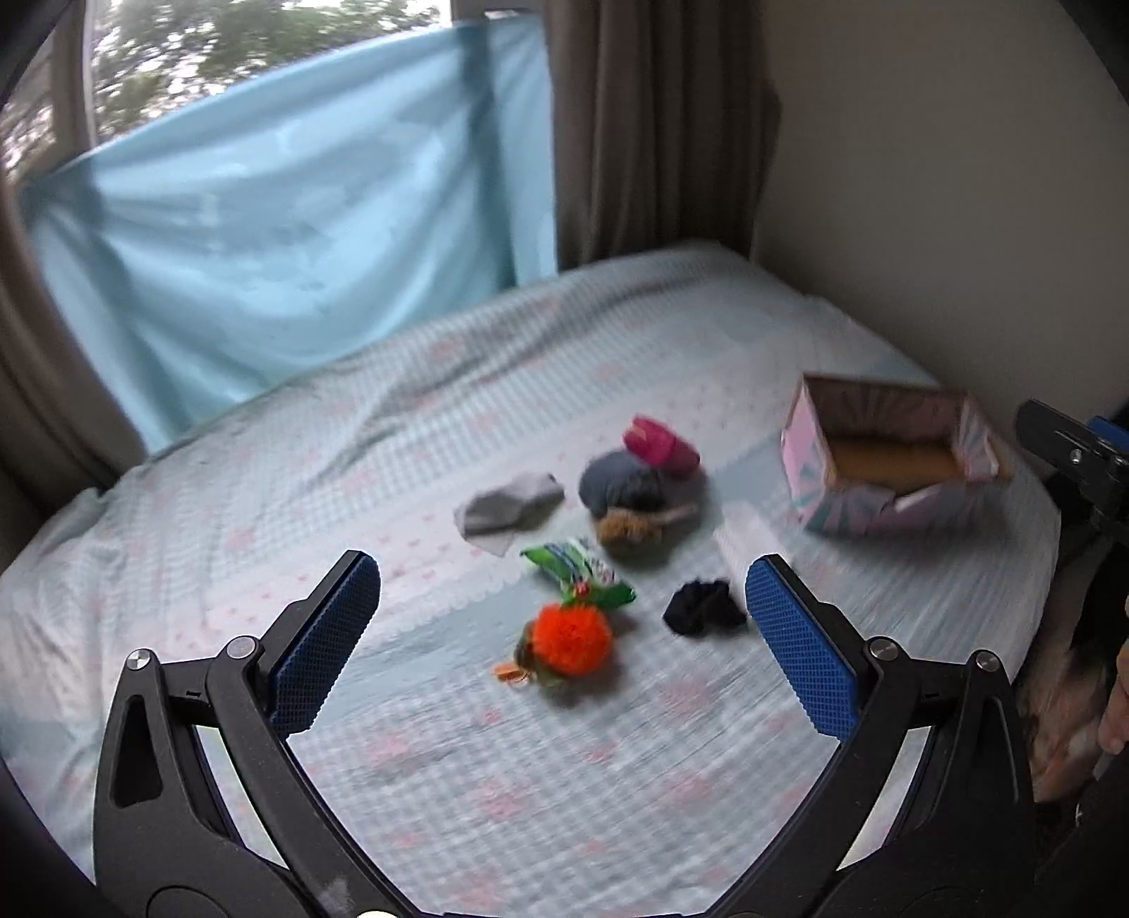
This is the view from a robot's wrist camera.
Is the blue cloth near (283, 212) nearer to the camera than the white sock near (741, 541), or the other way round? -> Of the two, the white sock near (741, 541) and the blue cloth near (283, 212), the one nearest the camera is the white sock.
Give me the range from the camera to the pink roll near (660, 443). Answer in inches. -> The depth of the pink roll near (660, 443) is 18.3 in.
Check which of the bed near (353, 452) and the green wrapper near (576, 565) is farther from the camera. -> Ranking the bed near (353, 452) and the green wrapper near (576, 565) by depth, the farther comes out as the bed.
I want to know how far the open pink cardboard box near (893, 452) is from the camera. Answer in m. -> The open pink cardboard box near (893, 452) sits 0.514 m from the camera.
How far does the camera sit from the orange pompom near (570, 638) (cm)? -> From the viewpoint of this photo, the orange pompom near (570, 638) is 34.9 cm away.
